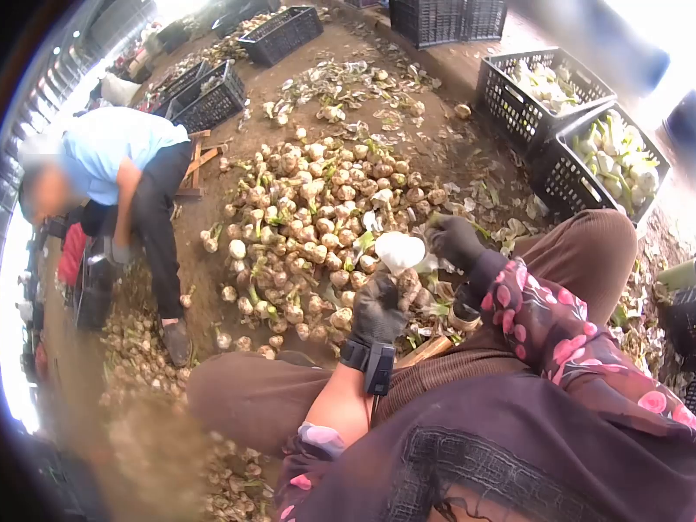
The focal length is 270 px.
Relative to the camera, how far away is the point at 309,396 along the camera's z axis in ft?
1.218

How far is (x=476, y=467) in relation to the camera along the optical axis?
0.427 ft

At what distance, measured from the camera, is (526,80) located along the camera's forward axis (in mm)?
556

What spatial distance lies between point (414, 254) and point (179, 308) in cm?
101.0

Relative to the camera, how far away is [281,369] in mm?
385

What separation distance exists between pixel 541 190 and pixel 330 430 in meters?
0.775

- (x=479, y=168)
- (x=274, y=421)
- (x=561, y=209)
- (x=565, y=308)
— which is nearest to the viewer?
(x=565, y=308)

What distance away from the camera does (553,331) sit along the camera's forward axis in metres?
0.257

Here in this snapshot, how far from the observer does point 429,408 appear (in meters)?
0.216

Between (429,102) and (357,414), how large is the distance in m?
1.066

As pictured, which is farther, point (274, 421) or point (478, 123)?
point (478, 123)

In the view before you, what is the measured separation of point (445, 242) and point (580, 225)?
0.240 m

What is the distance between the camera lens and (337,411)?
0.319 meters

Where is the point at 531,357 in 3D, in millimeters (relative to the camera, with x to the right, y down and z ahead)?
(241, 131, 280)

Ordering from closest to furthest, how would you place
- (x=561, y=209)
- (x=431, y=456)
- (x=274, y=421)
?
1. (x=431, y=456)
2. (x=274, y=421)
3. (x=561, y=209)

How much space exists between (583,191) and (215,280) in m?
1.191

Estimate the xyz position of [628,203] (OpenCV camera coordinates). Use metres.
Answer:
(0.785, -0.182, 0.431)

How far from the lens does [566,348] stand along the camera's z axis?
22.9 cm

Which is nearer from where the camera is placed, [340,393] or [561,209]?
[340,393]

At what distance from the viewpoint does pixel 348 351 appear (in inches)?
14.18

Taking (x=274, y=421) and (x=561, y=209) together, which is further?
(x=561, y=209)

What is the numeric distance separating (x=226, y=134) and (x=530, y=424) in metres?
1.567

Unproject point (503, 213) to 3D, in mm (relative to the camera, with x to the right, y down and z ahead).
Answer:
(468, -150, 709)
